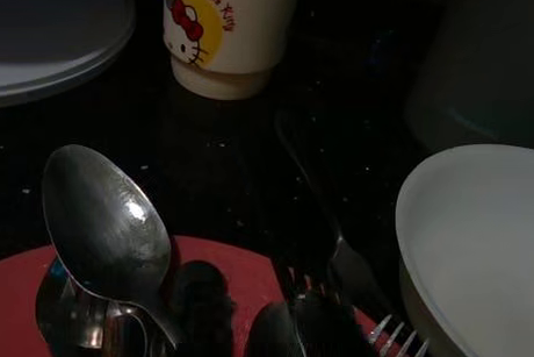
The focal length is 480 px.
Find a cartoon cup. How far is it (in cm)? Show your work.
Location: (225, 23)
Endpoints: (164, 36), (286, 36)
Size in pixels = 286 - 164 = 122 px
Physical size ≈ 7.7 cm
Distance = focal length * physical size / size in pixels = 480 * 7.7 / 122 = 30.3 cm
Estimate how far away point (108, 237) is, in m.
0.18
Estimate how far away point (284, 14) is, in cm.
29.1
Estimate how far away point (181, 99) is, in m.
0.32
